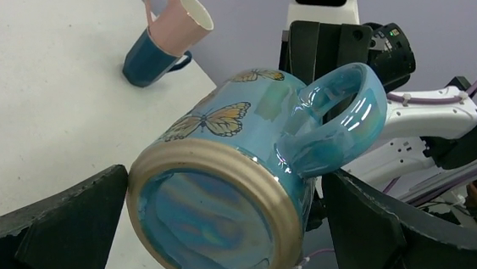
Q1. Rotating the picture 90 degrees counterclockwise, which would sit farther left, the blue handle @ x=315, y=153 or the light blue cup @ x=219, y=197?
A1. The blue handle

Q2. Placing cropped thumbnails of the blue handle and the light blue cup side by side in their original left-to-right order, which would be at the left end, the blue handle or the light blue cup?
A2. The light blue cup

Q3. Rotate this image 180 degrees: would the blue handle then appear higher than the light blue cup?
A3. No

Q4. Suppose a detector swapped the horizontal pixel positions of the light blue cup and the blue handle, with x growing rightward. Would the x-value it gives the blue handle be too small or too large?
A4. Too small

